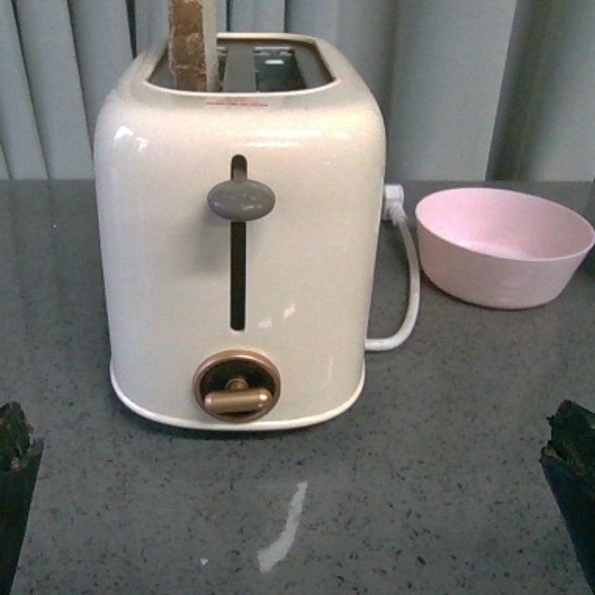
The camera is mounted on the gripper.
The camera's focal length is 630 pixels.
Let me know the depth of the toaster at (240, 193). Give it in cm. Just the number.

21.5

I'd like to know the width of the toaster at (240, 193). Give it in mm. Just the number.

116

